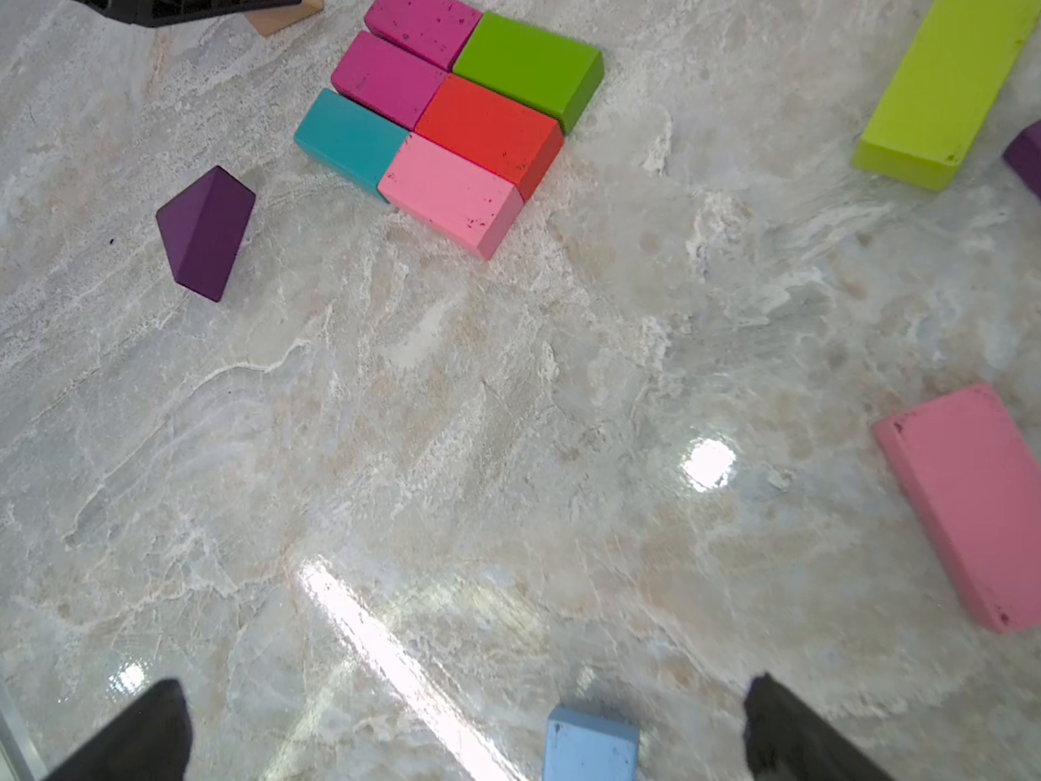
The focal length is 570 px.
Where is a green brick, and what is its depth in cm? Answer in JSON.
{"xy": [974, 32], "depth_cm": 18.5}
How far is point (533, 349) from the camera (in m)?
0.232
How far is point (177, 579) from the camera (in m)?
0.268
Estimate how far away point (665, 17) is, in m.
0.241
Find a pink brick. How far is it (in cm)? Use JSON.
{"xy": [1019, 559], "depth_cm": 15.5}
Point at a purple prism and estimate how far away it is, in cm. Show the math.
Pixel: (204, 214)
Edges: (179, 283), (221, 167)
Span in the image = sqrt((221 - 179)^2 + (283 - 167)^2) = 123 px
Real span ≈ 5.7 cm
Depth = focal length * real span / span in the image = 570 * 5.7 / 123 = 26.4 cm
